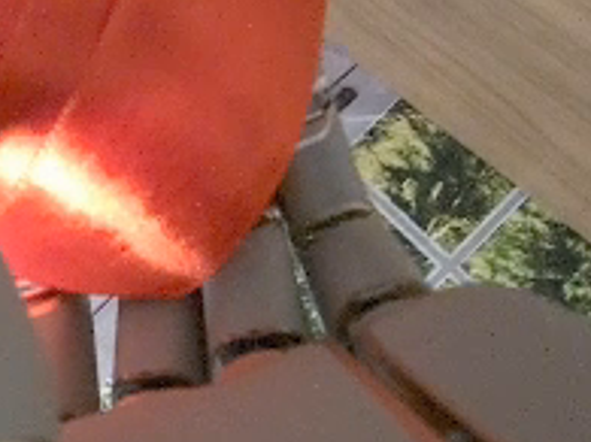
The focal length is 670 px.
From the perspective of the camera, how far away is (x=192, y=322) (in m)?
0.128

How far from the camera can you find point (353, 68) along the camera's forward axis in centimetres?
65.8

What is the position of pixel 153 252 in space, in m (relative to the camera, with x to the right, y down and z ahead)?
(-0.024, 0.005, 0.114)

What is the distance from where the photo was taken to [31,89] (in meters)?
0.090

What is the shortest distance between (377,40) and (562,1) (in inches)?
6.47

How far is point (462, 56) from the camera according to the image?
1.862 ft

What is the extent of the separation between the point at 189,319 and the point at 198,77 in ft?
0.144

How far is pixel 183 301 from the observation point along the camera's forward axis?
0.421 feet

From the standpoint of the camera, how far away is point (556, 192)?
610 millimetres

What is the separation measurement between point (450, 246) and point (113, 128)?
0.533m

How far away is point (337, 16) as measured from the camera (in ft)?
2.061

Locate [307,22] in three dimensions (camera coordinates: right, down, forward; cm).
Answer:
(0.1, -3.0, 11.9)

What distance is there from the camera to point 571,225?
2.065ft

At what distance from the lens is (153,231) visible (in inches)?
4.38

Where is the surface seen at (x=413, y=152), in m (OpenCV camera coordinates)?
(0.086, -0.052, 0.635)
